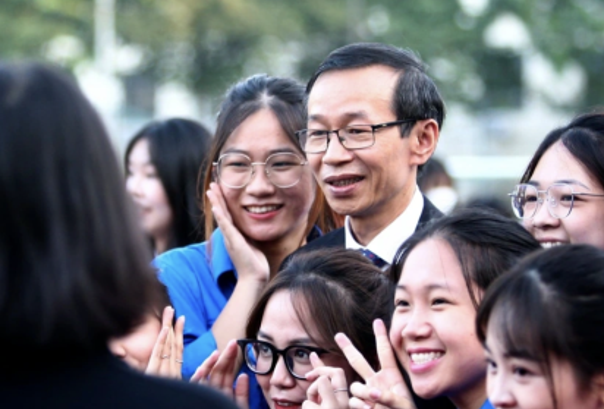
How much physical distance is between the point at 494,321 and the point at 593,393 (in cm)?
22

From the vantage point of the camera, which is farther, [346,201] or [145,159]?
[145,159]

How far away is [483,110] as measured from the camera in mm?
29088

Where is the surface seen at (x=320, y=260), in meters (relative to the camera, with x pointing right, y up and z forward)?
(0.05, -0.14, 2.92)

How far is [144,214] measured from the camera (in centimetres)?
458

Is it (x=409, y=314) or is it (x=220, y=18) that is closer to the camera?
(x=409, y=314)

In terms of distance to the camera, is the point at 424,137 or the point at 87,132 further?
the point at 424,137

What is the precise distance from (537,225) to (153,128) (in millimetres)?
1988

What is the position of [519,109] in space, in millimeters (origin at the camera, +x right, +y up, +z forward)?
(5644, 2470, 29322)

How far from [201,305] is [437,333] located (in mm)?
1293

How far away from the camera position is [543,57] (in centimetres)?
2766

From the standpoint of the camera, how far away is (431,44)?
91.6 feet

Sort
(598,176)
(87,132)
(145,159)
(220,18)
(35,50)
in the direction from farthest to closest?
(220,18) > (35,50) > (145,159) > (598,176) > (87,132)

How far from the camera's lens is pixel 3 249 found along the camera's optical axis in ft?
4.68

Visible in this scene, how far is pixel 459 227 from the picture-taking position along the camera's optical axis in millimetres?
2597

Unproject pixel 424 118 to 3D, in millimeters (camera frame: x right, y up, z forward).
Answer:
(370, 261, 3415)

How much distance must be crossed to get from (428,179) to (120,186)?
4.79 meters

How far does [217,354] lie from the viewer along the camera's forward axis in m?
2.91

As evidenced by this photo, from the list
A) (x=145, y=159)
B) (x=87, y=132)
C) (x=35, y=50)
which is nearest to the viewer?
(x=87, y=132)

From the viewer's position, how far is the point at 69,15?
84.6 ft

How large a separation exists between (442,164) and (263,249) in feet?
9.18

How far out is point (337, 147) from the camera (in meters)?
3.29

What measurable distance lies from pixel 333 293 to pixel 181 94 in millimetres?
30516
